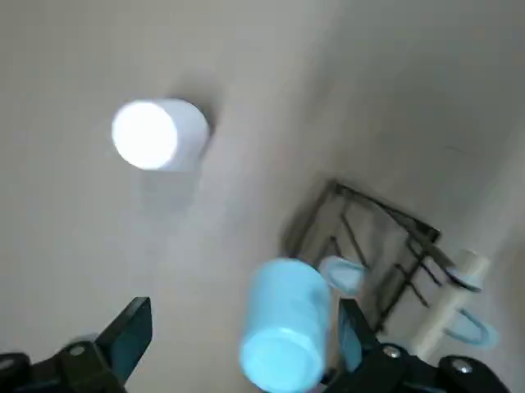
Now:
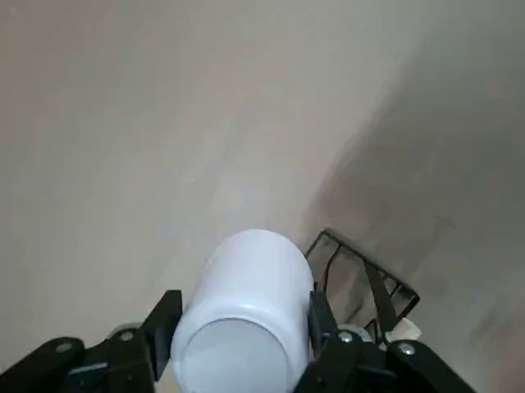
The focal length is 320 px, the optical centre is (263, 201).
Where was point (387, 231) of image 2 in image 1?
[398, 169]
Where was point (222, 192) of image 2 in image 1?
[213, 157]
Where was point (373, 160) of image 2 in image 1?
[374, 94]
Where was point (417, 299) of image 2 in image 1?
[437, 234]
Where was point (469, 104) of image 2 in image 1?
[470, 15]
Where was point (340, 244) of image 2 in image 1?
[352, 192]
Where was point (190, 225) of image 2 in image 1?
[182, 200]
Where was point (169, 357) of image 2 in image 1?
on the gripper
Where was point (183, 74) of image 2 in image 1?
[142, 26]
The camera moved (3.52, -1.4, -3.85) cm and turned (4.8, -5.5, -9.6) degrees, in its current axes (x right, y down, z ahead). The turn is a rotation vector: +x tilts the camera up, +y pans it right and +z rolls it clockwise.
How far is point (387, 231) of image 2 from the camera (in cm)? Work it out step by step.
In image 1: (398, 169)
Lens distortion: small
Corrected for the turn = (398, 169) rotated by (-4.8, 5.5, 9.6) degrees = (437, 222)
Parallax in x = 437 - 387 = 50 px
Pixels from centre = 437 - 263 = 174 px
Depth = (focal length · move right - pixels from centre · move ahead) / parallax = (320 · 3.52 - 174 · (-3.85)) / 50 = (1126.4 - (-669.9)) / 50 = 1796.3 / 50 = 35.9 cm
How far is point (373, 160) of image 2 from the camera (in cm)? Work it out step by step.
In image 1: (374, 94)
Lens distortion: small
Corrected for the turn = (374, 94) rotated by (-4.8, 5.5, 9.6) degrees = (421, 142)
Parallax in x = 421 - 373 = 48 px
Pixels from centre = 421 - 263 = 158 px
Depth = (focal length · move right - pixels from centre · move ahead) / parallax = (320 · 3.52 - 158 · (-3.85)) / 48 = (1126.4 - (-608.3)) / 48 = 1734.7 / 48 = 36.1 cm
